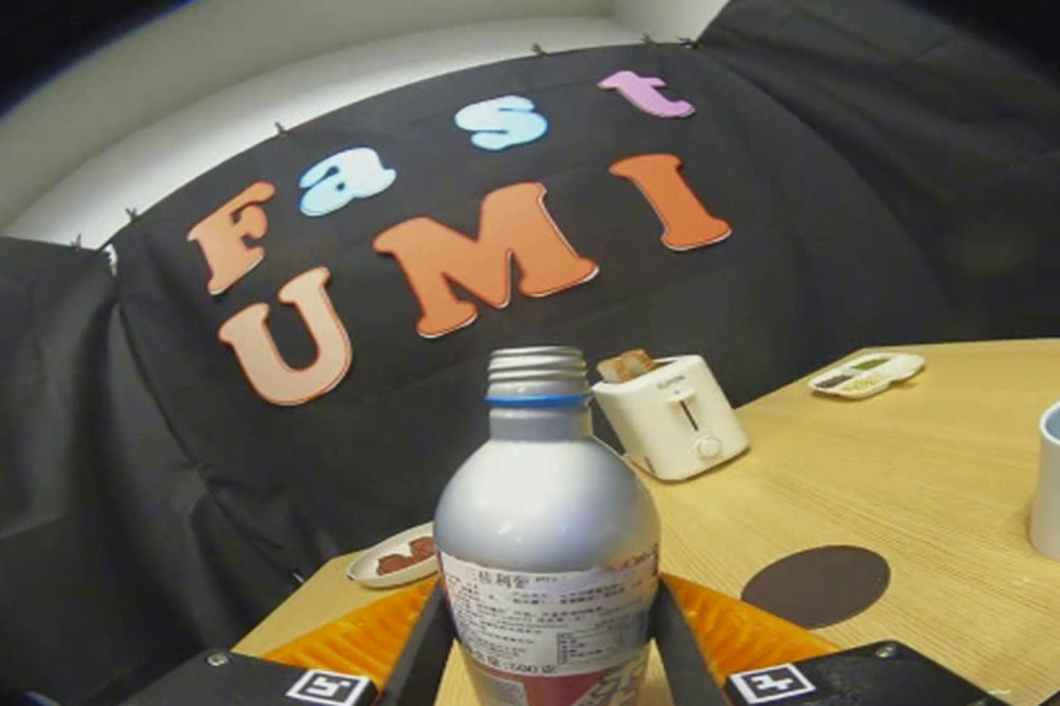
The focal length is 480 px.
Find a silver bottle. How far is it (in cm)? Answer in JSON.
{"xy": [546, 518], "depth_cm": 10.6}
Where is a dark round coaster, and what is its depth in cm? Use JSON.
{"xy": [819, 588], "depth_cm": 23.9}
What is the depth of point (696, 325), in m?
0.85
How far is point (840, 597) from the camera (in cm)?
22.0
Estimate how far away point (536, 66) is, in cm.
77.3
